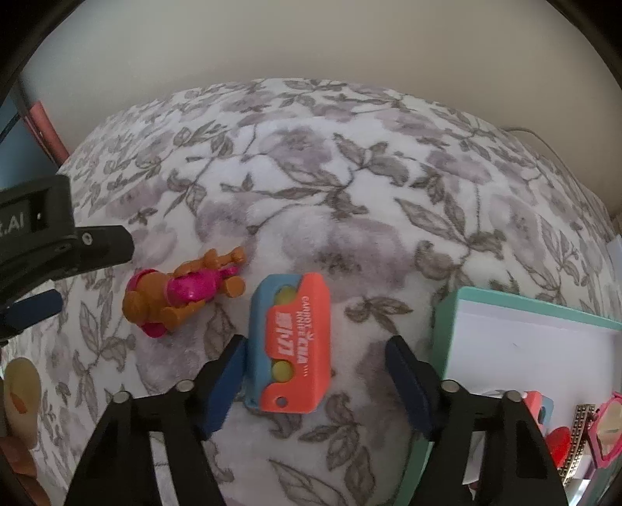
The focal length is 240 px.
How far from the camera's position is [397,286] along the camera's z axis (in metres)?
0.14

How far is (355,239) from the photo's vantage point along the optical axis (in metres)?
0.14

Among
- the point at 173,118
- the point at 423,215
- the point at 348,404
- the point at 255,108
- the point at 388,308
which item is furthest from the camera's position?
the point at 173,118

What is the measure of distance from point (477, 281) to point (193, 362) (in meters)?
0.19

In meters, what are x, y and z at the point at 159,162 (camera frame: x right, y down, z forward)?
(-0.182, -0.130, 0.214)

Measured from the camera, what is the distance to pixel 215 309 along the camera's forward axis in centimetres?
14.0

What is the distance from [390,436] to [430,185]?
7.20 inches

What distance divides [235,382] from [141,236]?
0.16 meters

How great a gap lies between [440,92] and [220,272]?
0.39 meters

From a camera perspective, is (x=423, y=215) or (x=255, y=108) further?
(x=255, y=108)

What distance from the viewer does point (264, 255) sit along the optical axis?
0.15 meters

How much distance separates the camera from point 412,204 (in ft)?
0.54

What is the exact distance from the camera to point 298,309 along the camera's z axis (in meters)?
0.10

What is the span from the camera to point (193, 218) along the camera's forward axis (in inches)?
6.64

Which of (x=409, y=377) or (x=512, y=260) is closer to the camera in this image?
(x=409, y=377)

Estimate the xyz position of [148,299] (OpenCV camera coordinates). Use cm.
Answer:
(-9.1, 1.3, 10.7)

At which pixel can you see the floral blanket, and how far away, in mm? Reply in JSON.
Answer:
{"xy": [350, 195], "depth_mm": 170}

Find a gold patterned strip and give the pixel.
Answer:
[579,440]

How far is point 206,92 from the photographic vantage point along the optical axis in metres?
0.30
